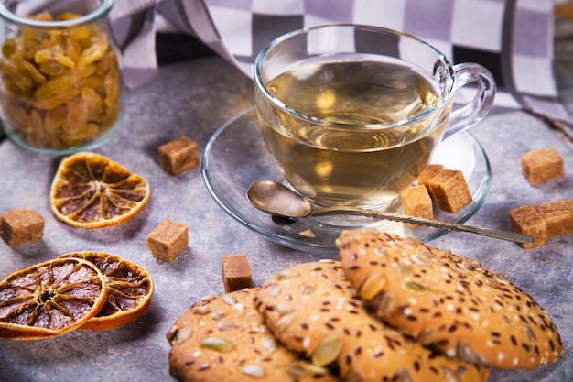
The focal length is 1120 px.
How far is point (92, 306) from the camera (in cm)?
46.8
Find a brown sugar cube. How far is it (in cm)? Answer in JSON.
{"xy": [449, 191], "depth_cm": 51.9}
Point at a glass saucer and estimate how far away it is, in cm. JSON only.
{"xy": [318, 234], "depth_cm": 50.7}
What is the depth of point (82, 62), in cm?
55.6
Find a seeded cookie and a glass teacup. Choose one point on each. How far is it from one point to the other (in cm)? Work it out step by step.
Seeded cookie: pixel (448, 301), depth ≈ 43.6 cm
Glass teacup: pixel (360, 110), depth ≈ 55.1 cm
Gap across the image ≈ 8.7 cm
Depth gap = 55.1 − 43.6 = 11.5 cm
Total distance = √(gap across the image² + depth gap²) = √(8.7² + 11.5²) = 14.4 cm
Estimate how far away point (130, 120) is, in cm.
61.0
